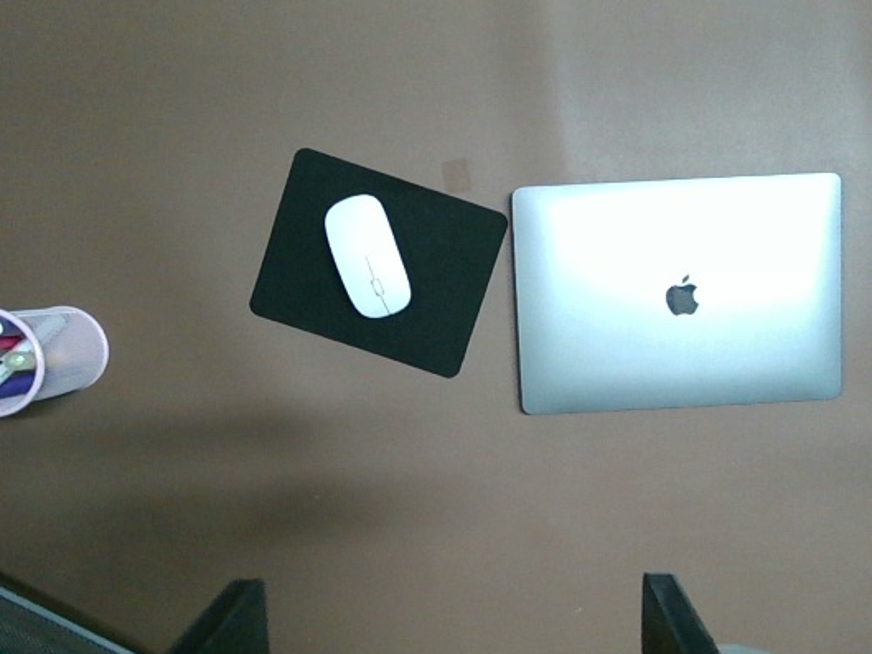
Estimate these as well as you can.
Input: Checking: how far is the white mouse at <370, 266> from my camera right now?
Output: 0.575 metres
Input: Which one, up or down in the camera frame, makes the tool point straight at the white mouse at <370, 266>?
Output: Up
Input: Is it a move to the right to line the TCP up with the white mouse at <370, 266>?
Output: Nope
